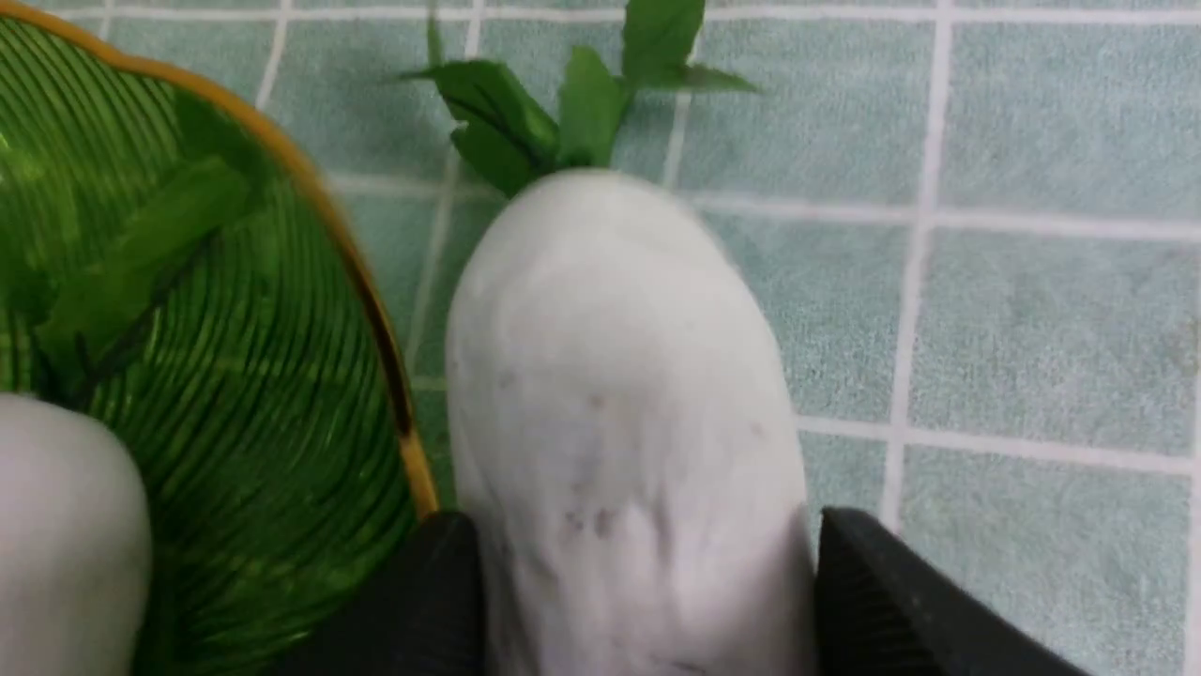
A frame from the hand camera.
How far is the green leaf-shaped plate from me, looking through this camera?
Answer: About 0.164m
